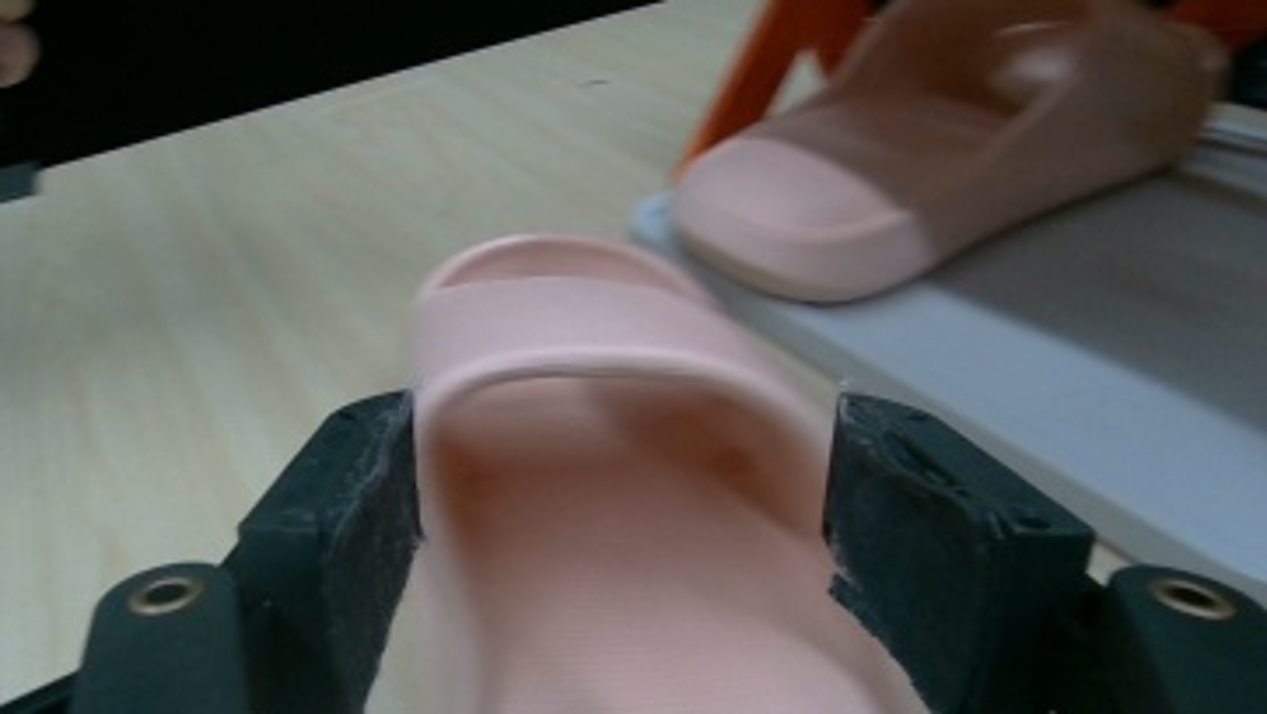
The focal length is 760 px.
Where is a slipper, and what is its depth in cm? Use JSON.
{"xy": [1027, 68], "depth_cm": 31.2}
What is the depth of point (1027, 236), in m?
0.283
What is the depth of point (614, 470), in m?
0.205
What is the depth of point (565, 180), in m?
0.365
